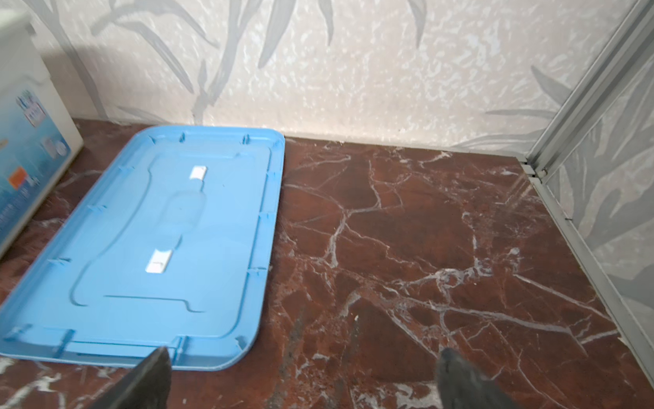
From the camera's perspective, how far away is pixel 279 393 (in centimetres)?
21.6

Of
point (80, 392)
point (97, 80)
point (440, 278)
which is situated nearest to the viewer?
point (80, 392)

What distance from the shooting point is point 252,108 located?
472 mm

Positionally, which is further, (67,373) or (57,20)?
(57,20)

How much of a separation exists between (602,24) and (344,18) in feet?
1.05

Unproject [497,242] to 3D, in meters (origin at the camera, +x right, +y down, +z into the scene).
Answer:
(0.199, 0.043, 0.338)

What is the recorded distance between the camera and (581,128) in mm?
427

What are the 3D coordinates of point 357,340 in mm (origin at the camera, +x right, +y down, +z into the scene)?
(26, 118, 250)

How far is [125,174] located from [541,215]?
56.8 cm

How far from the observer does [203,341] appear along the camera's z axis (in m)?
0.23

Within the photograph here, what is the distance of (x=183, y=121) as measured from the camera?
49.4cm

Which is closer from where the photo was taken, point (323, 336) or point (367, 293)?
point (323, 336)

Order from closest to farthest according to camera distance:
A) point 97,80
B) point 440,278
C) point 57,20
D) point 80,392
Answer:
point 80,392 → point 440,278 → point 57,20 → point 97,80

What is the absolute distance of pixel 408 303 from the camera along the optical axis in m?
0.28

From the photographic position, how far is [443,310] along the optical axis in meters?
0.28

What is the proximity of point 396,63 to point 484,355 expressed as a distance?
36.3cm

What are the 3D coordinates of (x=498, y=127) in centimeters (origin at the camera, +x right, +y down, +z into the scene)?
(27.8, -11.8, 47.0)

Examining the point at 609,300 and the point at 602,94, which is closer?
the point at 609,300

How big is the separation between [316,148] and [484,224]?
0.835 feet

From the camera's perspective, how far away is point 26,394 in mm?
193

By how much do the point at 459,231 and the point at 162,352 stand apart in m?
0.34

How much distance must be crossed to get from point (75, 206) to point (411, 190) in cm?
45.9

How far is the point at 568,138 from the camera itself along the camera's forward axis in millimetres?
441
